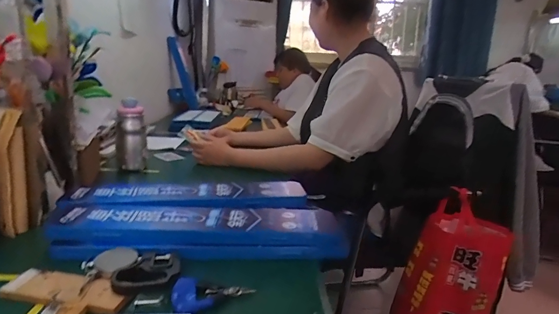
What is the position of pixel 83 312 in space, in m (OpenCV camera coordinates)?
(-0.222, 0.176, 0.398)

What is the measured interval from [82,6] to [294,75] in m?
1.367

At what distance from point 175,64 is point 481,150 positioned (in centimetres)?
193.3

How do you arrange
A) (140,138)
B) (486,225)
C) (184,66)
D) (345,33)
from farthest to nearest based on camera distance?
1. (184,66)
2. (345,33)
3. (486,225)
4. (140,138)

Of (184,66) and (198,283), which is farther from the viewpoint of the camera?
(184,66)

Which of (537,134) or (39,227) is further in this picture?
(537,134)

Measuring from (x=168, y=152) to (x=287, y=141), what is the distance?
0.463 meters

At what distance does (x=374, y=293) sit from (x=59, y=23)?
1569mm

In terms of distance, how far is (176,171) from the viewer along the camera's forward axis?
105.8 cm

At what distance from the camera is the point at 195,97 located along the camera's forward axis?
2566 mm

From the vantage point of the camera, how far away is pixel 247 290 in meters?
0.456

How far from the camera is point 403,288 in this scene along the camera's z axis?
3.337 ft

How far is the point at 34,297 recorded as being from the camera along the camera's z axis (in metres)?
0.430

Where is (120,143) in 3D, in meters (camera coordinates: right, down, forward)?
(-0.425, -0.037, 0.944)

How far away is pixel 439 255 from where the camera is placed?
3.167 ft

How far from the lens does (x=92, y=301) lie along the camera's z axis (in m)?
0.415

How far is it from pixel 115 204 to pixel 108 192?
7.0 centimetres

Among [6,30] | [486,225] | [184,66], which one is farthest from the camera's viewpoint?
[184,66]

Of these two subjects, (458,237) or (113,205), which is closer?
(113,205)

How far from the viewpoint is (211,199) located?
2.185 feet

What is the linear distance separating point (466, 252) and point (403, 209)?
20.2cm

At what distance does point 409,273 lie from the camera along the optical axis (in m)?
1.026

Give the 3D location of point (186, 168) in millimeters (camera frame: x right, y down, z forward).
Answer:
(-283, 35, 1075)
